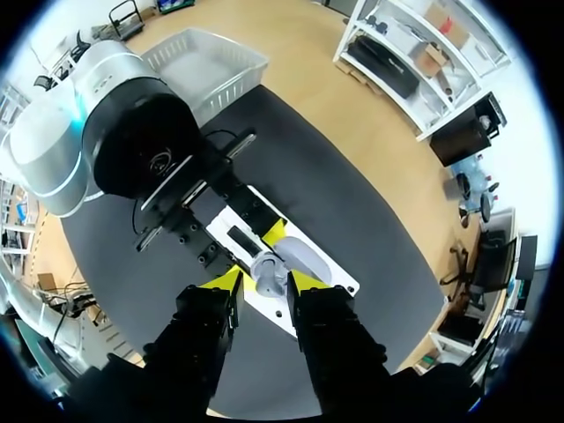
> Tell me the distance from the viewpoint to the surface at [405, 290]. I need it in centimeters. Use a full sentence.
From where the picture was taken, the surface at [405, 290] is about 33.2 centimeters away.
> How far back from the lens is the surface at [426, 176] in centimeters? Use a full sentence.
The surface at [426, 176] sits 126.9 centimeters from the camera.
> Camera distance of the surface at [285, 155] in centimeters? Use a full sentence.
Along the camera's viewing axis, the surface at [285, 155] is 35.5 centimeters out.
